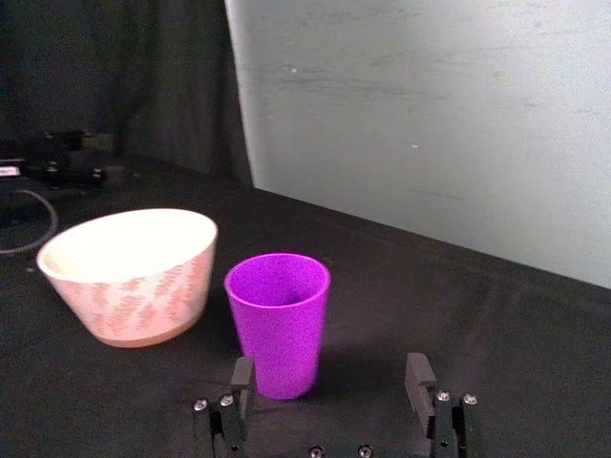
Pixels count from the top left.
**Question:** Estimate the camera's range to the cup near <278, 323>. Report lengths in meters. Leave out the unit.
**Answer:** 0.217

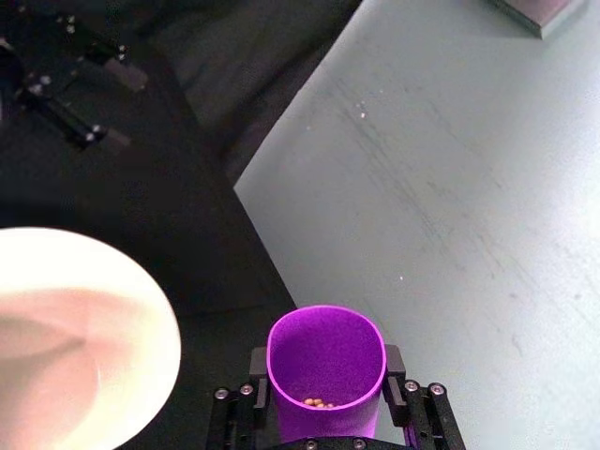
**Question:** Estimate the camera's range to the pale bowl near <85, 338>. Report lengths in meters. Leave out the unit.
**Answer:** 0.259

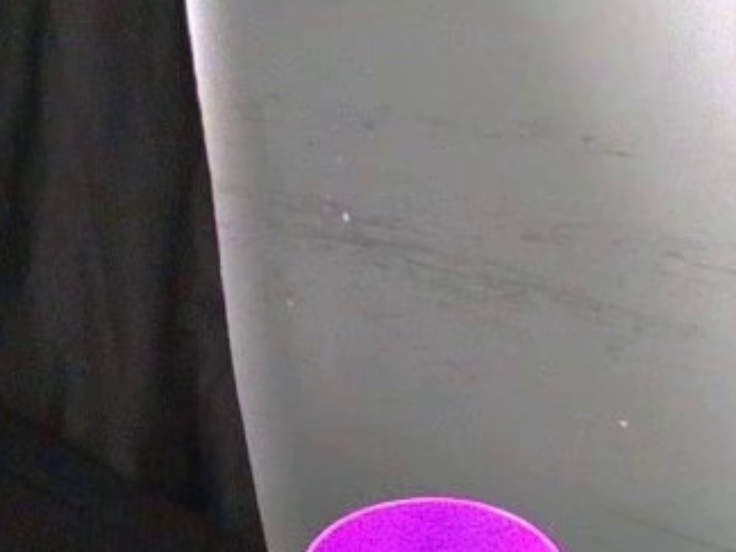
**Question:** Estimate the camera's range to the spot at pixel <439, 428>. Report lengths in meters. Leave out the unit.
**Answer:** 0.916

